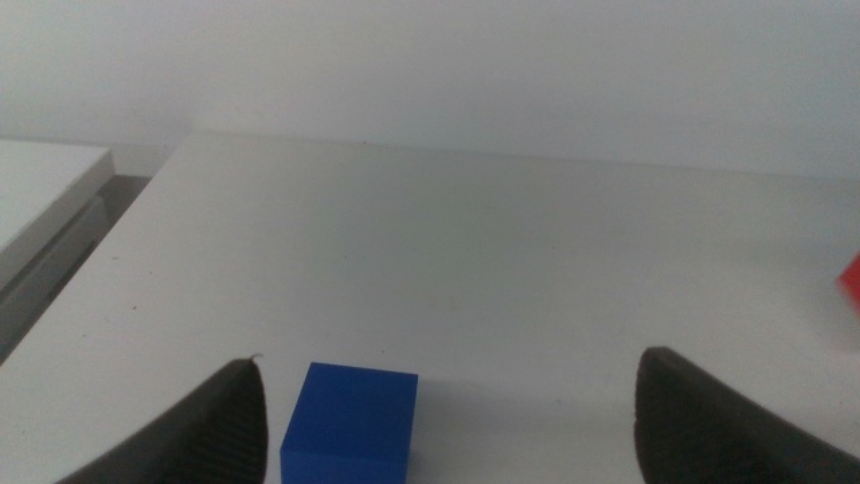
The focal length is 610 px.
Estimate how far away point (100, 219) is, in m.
0.544
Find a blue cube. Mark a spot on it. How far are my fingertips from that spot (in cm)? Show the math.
Where the fingertips would meet: pixel (455, 391), depth ≈ 11.9 cm
Blue cube: pixel (351, 422), depth ≈ 25.6 cm
Forward = object depth - fingertip depth = 25.6 - 11.9 = 13.7 cm
Right of the fingertips ≈ -4.0 cm
Down from the fingertips ≈ 4.6 cm
Distance = sqrt(forward^2 + right^2 + down^2) = sqrt(13.7^2 + (-4.0)^2 + 4.6^2) = 15.0 cm
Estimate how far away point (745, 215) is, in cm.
55.3
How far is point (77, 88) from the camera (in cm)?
59.6
